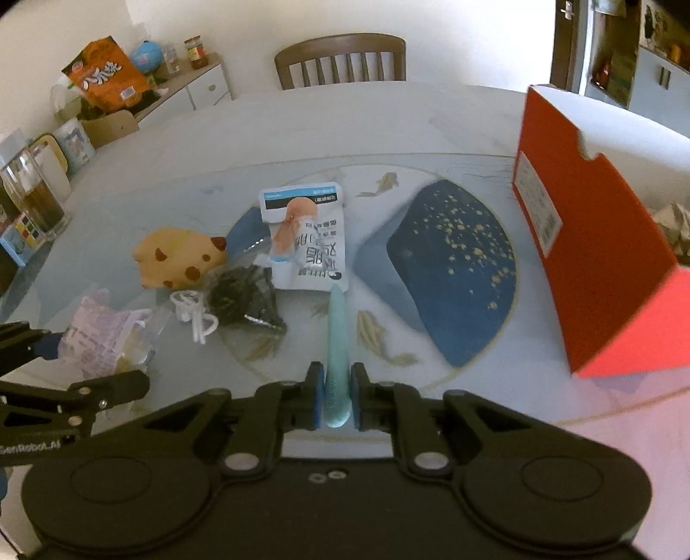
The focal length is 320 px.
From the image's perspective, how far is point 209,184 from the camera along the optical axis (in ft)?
1.140

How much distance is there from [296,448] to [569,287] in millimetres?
196

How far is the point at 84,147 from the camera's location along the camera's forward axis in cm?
54.4

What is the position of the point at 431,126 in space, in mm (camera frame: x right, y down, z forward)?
(122, -221, 367)

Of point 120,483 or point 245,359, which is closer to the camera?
point 120,483

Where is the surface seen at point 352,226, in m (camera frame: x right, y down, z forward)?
(0.012, -0.057, 0.264)

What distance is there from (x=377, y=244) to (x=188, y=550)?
23.5 cm

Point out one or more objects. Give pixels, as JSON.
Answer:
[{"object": "teal handle", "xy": [337, 345]}]

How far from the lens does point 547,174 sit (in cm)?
19.1

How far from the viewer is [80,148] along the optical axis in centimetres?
53.3

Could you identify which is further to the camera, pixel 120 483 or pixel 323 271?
pixel 323 271

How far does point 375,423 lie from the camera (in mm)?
94

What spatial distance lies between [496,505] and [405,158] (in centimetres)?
33.9

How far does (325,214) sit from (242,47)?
1.154 m

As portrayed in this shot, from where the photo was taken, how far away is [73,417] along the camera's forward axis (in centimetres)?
10.7

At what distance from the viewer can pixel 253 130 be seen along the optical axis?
42.8 cm

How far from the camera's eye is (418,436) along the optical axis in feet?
0.213
